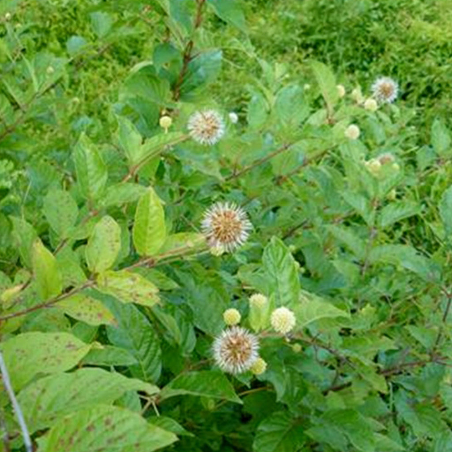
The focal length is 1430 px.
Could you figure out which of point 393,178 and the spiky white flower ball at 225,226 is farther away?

Of the pair point 393,178 and the spiky white flower ball at 225,226, the one farther out is point 393,178.

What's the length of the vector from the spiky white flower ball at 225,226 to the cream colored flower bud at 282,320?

The estimated distance from the cream colored flower bud at 282,320 to the spiky white flower ball at 225,226 is 0.082 m.

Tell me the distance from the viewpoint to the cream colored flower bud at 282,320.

Measured from the camera, the cream colored flower bud at 282,320 is 0.941 m away.

